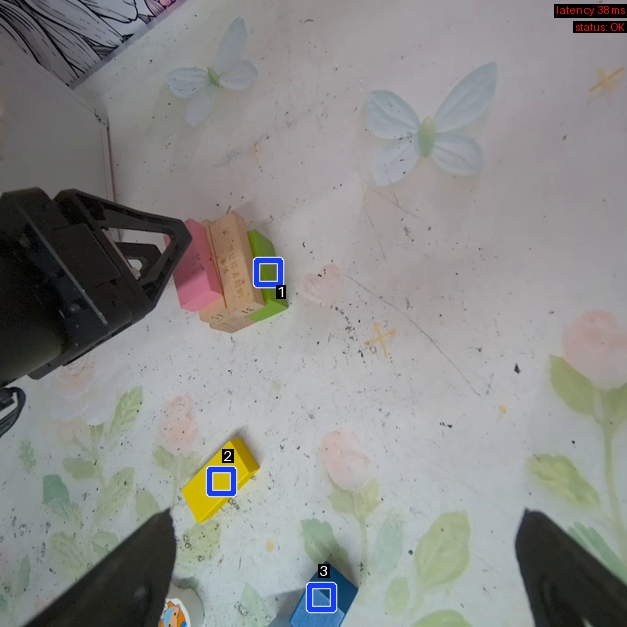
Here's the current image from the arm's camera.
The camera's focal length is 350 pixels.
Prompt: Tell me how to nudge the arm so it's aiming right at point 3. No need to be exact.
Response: Left by 14 mm, down by 157 mm.

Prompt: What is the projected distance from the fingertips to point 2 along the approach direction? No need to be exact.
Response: 137 mm.

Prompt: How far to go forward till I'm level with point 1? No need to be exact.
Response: 212 mm.

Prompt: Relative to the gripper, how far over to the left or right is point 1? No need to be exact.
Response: Left by 60 mm.

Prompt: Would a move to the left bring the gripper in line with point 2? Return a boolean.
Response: True

